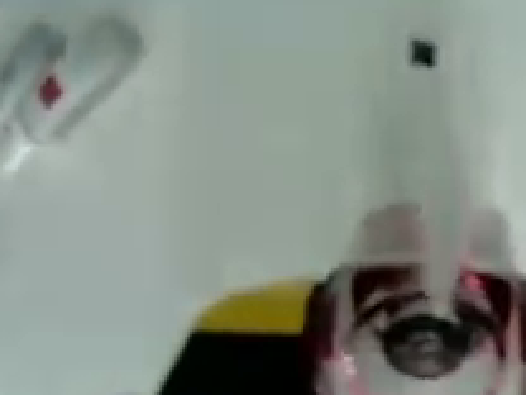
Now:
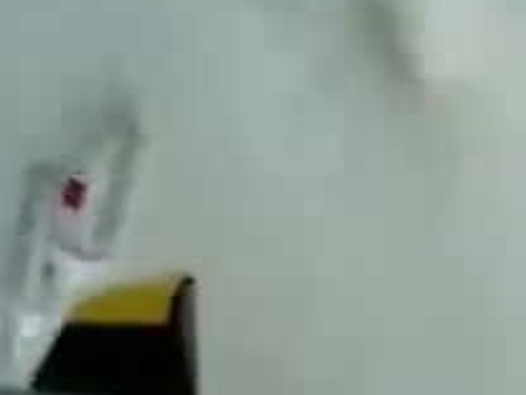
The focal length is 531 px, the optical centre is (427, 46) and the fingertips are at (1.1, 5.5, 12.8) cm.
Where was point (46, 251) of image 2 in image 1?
[9, 117]
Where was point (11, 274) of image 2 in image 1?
out of view
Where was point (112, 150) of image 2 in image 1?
[103, 73]
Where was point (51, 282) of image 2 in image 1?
[4, 140]
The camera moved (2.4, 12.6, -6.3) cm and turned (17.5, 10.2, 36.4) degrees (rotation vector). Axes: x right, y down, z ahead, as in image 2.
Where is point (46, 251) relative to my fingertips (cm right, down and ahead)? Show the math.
Match in image 1: (9, 117)
Lens distortion: too large to triangulate
Depth ~ 21.0 cm
Right of the camera ~ -20.0 cm
Down from the camera ~ 10.8 cm
From the fingertips = (right, down, depth) - fingertips = (-20.0, 10.8, 21.0) - (1.1, 5.5, 12.8) = (-21.1, 5.3, 8.2) cm
Between the fingers? no
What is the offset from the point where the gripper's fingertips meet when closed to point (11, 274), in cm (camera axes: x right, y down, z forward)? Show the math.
Match in image 1: out of view, so can't triangulate
Depth ~ 20.3 cm
Right of the camera ~ -22.8 cm
Down from the camera ~ 12.5 cm
From the fingertips = (right, down, depth) - fingertips = (-22.8, 12.5, 20.3) - (1.1, 5.5, 12.8) = (-23.9, 7.0, 7.5) cm
Between the fingers? no
